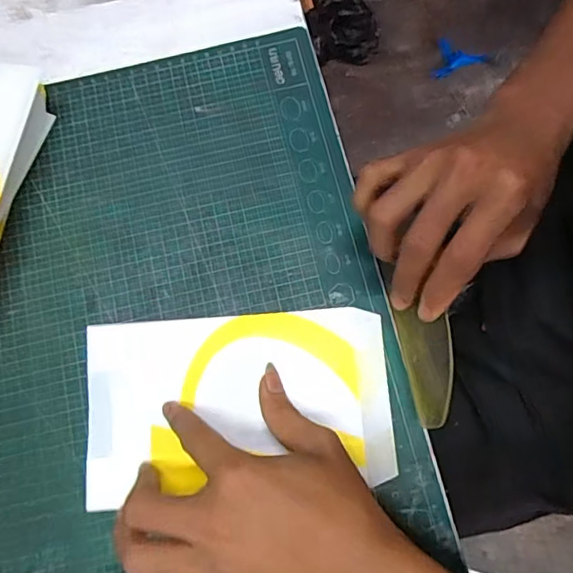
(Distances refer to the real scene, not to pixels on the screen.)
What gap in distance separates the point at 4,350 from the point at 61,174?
135 mm

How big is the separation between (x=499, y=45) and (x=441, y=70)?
14.8cm

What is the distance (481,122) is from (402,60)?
103.9 cm

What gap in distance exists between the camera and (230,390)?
1.077ft

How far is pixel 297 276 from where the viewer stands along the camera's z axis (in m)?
0.34

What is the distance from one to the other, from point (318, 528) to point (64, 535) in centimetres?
17.6

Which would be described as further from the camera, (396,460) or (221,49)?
(221,49)

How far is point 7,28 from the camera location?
1.360 ft

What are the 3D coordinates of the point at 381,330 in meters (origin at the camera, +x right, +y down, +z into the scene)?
(0.063, 0.029, 0.333)

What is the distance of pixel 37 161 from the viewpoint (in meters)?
0.38

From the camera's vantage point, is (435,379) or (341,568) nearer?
(341,568)

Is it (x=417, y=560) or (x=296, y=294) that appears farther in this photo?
(x=296, y=294)

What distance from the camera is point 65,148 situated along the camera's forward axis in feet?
1.25

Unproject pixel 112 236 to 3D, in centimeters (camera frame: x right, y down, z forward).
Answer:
(-12.6, -3.6, 35.9)

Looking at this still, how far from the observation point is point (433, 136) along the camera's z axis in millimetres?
1191

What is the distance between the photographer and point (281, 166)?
366 mm

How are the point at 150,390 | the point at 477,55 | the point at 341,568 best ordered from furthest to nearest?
the point at 477,55 > the point at 150,390 > the point at 341,568

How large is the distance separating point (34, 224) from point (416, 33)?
1170mm

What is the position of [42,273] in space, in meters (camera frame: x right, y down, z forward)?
(-0.174, -0.009, 0.354)

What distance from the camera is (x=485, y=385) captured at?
0.41 m

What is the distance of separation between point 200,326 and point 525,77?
26.2 cm

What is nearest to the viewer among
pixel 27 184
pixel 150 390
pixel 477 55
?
pixel 150 390

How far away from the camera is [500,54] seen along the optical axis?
46.75 inches
